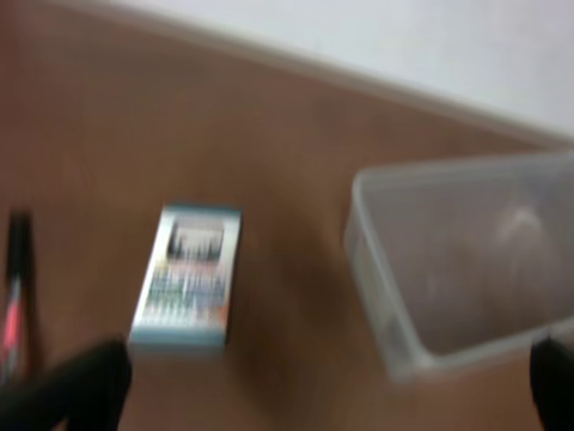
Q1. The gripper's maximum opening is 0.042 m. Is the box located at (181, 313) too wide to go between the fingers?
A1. yes

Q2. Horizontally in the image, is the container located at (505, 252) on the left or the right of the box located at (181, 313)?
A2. right

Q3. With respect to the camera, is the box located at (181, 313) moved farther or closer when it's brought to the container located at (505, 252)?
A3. farther

